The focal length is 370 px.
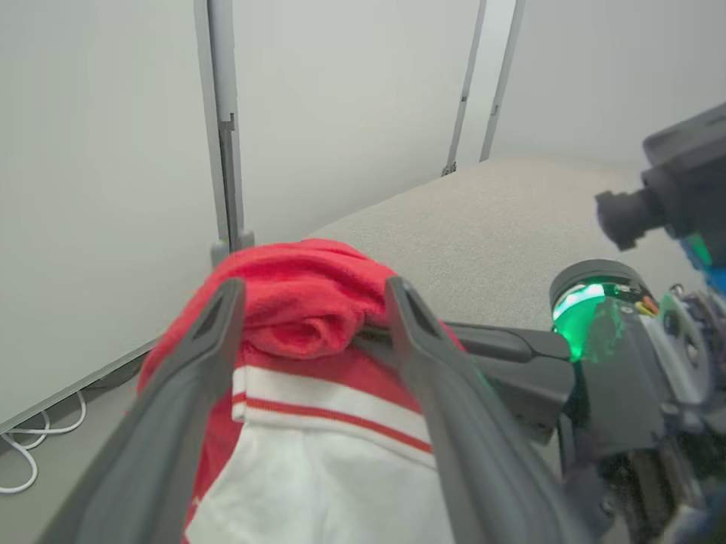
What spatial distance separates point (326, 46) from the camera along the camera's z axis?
81.6 centimetres

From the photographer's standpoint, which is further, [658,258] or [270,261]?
[658,258]

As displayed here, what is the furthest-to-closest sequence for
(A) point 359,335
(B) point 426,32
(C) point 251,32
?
(B) point 426,32 > (C) point 251,32 > (A) point 359,335

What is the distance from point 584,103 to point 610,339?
138.2cm

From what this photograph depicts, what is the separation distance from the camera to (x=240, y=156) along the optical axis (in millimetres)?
749

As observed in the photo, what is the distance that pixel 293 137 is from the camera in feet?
2.786

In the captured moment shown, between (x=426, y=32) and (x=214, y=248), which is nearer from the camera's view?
(x=214, y=248)

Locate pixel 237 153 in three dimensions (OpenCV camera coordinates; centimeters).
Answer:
(-26.3, -24.9, 74.0)

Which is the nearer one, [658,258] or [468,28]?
[658,258]

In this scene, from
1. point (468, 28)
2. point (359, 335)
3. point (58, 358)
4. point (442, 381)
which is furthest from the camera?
point (468, 28)

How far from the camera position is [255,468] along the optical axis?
129 mm

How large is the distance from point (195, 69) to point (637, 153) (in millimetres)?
1276

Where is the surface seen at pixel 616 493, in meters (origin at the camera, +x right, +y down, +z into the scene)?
(0.068, 0.060, 0.104)

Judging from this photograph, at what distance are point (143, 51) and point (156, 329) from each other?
517 millimetres

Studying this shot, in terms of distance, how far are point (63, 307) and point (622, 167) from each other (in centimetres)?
144.2

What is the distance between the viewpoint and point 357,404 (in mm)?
143

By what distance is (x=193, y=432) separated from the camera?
68 mm

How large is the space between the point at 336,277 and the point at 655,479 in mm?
105

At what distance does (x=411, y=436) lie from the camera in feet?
0.463

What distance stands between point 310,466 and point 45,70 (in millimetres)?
608

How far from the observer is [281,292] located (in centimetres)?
12.6

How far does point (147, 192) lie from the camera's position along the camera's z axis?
2.003 feet

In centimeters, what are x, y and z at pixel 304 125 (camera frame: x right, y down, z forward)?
(-14.0, -35.1, 86.0)
